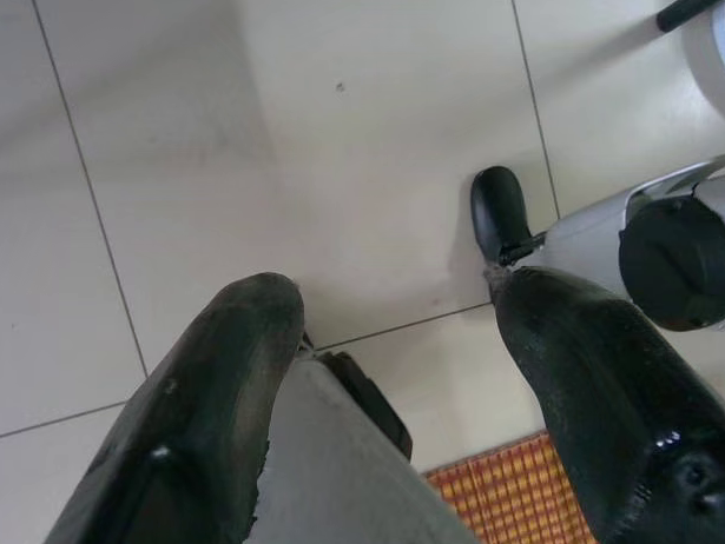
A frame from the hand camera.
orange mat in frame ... yes
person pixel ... no person in this image
